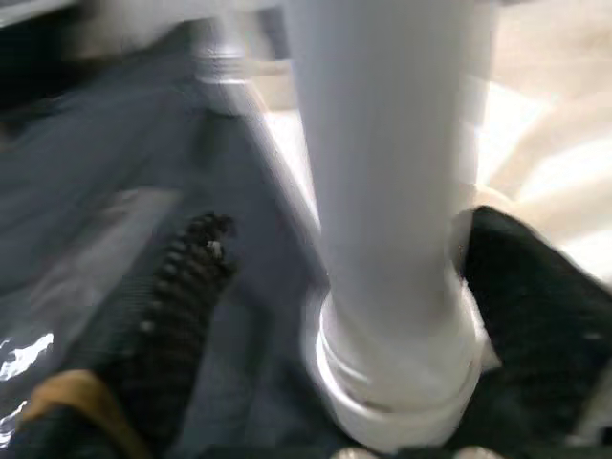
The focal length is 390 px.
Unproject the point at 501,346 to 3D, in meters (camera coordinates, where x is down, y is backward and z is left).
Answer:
(0.024, -0.076, -0.039)

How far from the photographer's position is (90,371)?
2.41 inches

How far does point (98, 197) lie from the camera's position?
13.50 inches

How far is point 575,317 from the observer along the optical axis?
62 millimetres

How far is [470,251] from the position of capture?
84mm

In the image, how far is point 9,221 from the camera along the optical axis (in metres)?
0.335

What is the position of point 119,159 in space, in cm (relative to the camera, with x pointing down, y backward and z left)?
(-6.8, -39.8, 19.5)

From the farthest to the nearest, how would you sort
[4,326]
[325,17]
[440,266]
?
[4,326], [440,266], [325,17]

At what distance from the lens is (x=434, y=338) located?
0.087 m

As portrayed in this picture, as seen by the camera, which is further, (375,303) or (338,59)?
(375,303)

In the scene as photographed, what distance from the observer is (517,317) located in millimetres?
72

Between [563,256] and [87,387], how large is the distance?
8.7 cm

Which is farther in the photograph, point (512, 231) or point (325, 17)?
point (512, 231)

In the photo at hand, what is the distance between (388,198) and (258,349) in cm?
15.9

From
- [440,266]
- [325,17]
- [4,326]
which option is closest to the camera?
[325,17]

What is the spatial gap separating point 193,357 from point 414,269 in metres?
0.045

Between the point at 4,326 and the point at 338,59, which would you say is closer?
the point at 338,59

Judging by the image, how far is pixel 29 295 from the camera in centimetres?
25.6

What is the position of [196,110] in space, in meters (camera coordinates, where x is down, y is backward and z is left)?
(-0.139, -0.467, 0.133)

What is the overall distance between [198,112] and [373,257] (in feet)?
1.448

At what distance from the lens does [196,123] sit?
43.8cm

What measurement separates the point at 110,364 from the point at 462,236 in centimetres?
7.0

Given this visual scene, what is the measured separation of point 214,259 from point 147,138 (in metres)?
0.390
